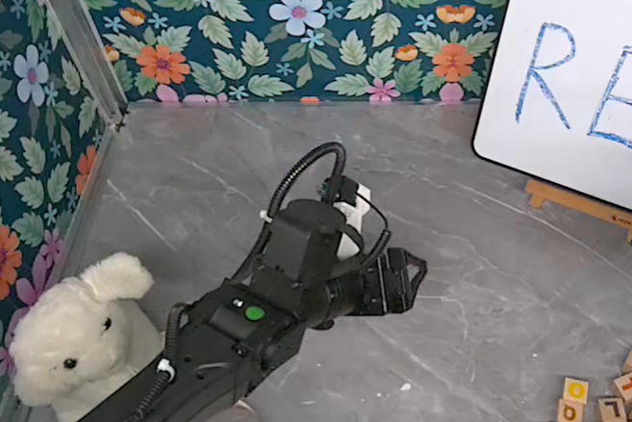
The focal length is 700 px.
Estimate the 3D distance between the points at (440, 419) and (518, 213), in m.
0.344
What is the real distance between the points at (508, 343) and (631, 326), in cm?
17.4
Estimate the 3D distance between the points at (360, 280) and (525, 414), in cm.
32.5
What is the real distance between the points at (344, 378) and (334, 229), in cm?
36.5
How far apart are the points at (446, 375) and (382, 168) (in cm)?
36.6
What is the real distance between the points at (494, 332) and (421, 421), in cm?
15.6
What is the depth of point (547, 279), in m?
1.013
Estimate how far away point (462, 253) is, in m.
1.037
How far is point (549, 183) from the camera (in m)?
1.052
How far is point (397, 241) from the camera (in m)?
1.065
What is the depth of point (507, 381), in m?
0.920
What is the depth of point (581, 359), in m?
0.938
